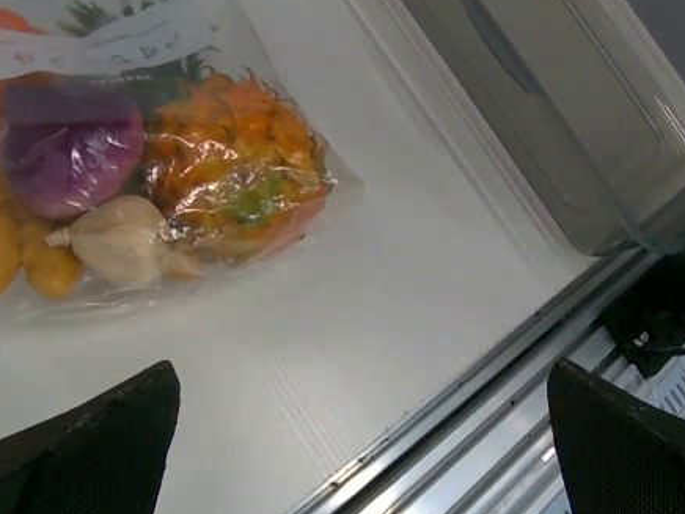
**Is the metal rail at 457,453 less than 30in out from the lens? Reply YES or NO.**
YES

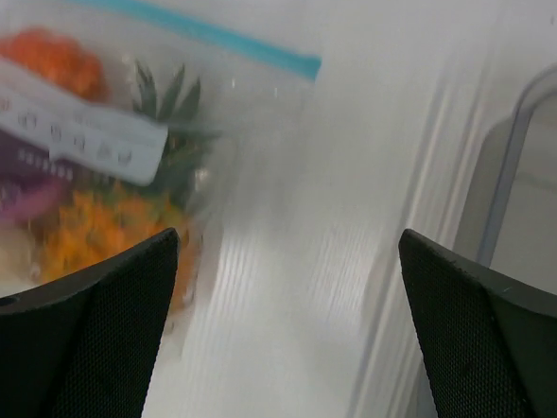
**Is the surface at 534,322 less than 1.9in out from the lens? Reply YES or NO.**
NO

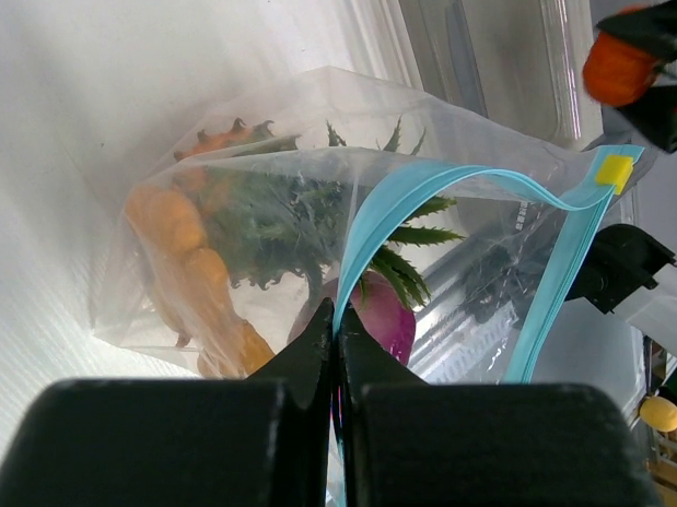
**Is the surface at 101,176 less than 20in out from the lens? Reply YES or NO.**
YES

